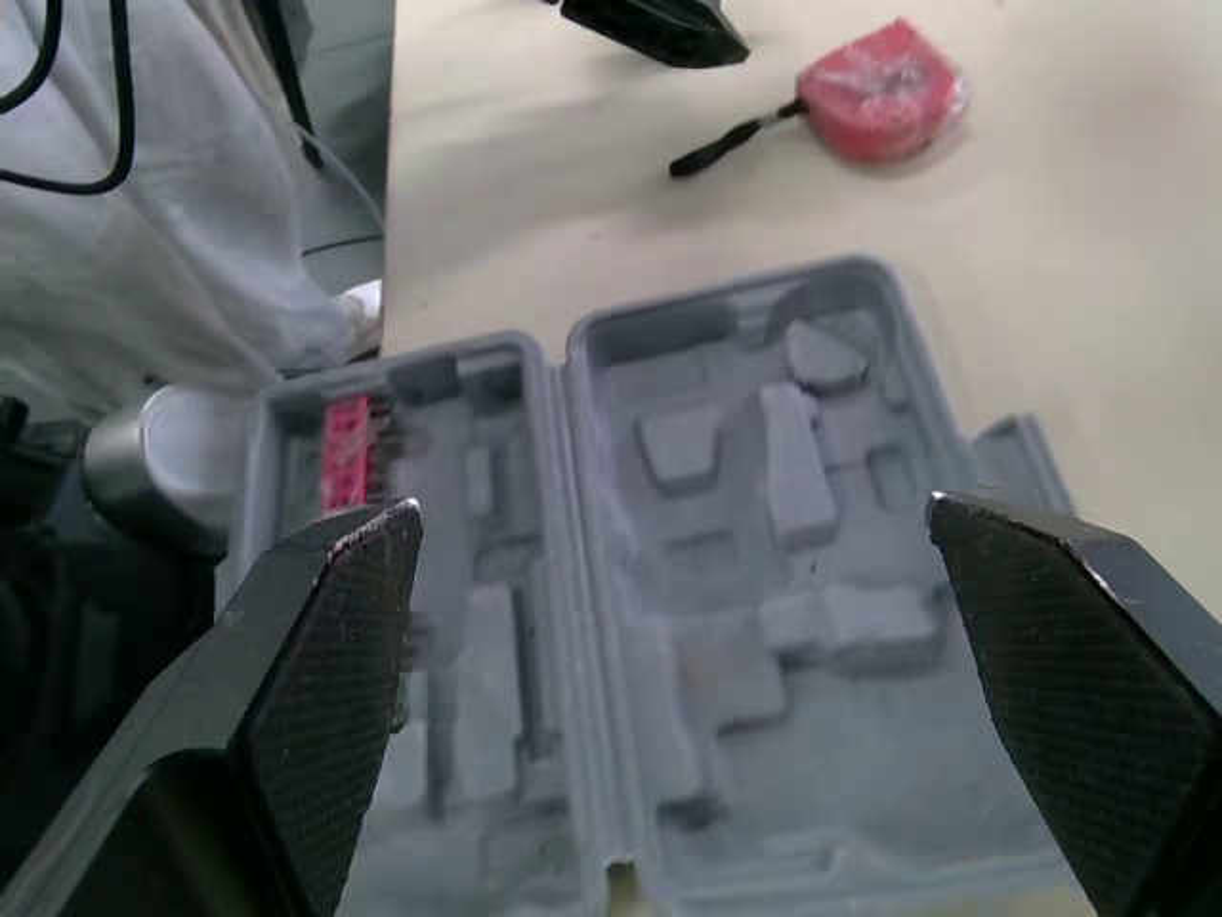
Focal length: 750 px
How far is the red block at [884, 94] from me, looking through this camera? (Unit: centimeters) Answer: 29.7
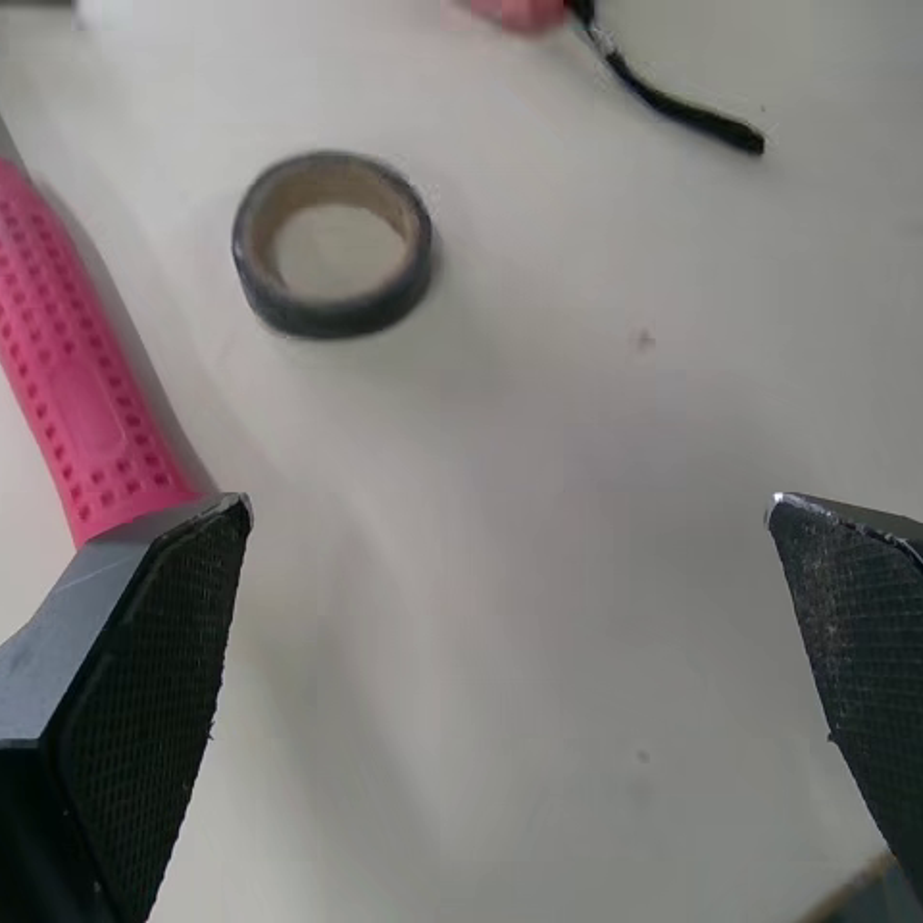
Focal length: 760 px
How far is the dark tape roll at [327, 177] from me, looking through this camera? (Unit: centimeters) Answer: 16.5
